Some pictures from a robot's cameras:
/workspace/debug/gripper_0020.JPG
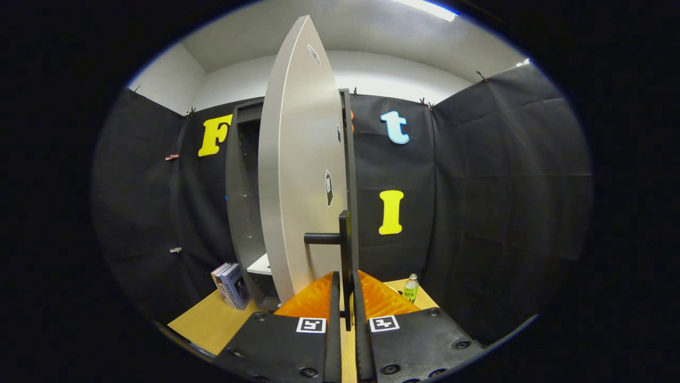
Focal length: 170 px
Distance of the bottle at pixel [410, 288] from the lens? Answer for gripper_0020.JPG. approximately 23.0 in
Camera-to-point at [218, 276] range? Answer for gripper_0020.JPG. approximately 19.1 in
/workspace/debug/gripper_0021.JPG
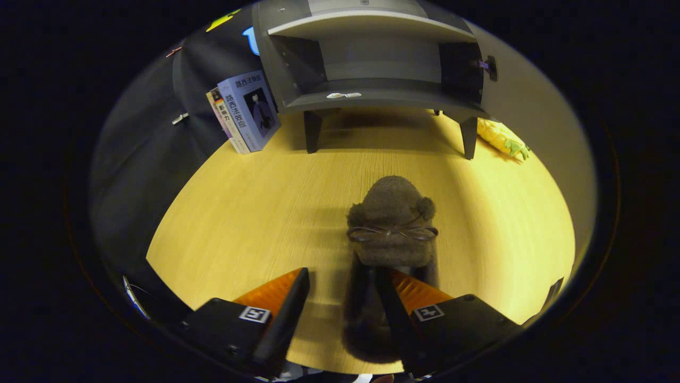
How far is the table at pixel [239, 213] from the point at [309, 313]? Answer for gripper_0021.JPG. approximately 8.5 in
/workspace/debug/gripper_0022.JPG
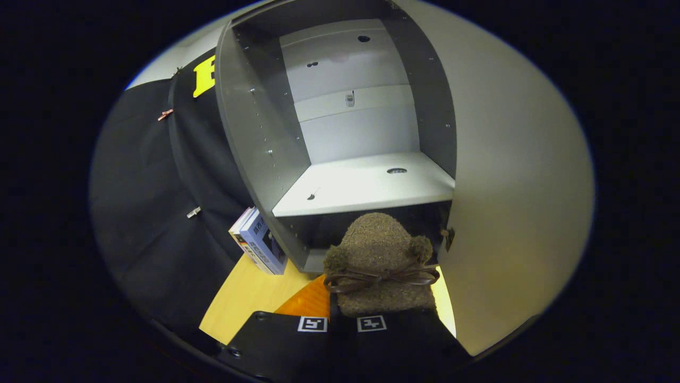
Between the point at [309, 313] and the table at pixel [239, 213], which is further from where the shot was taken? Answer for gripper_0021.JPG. the table at pixel [239, 213]
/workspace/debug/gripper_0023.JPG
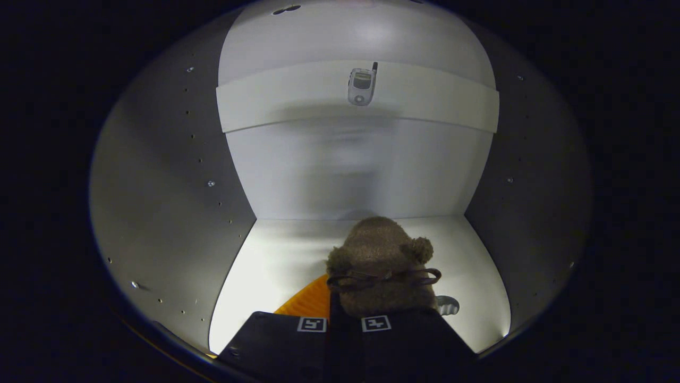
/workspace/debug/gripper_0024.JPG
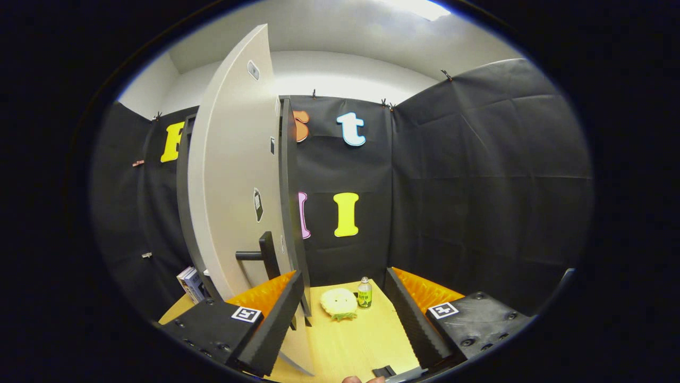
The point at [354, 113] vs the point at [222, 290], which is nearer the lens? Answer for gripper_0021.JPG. the point at [222, 290]
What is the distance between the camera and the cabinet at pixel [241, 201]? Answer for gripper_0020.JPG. approximately 19.9 in
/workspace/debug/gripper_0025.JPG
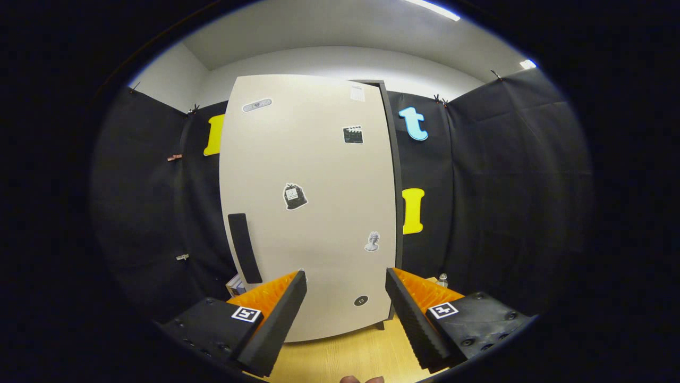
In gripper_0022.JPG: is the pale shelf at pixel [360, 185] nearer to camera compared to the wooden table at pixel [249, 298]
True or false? true
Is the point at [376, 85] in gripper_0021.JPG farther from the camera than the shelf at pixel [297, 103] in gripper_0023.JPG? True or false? true
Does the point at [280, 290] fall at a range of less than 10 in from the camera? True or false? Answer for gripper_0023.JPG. true
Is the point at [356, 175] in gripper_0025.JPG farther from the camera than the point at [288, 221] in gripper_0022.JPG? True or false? false
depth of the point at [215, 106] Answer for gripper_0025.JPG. approximately 27.2 in
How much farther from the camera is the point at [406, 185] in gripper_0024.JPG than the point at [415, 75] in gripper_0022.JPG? 28.7 in
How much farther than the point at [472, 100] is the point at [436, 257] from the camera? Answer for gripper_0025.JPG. approximately 12.8 in
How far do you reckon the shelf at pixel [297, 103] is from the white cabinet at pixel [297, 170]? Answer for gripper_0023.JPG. approximately 3.4 in
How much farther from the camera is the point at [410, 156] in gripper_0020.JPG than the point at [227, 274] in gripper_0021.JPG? 32.3 in
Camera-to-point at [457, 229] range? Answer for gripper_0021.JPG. approximately 7.5 in
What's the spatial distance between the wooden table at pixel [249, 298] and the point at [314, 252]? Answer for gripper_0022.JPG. approximately 12.7 in
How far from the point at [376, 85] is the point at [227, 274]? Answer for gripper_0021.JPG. approximately 19.0 in
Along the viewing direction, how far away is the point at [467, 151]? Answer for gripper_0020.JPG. approximately 30.0 in
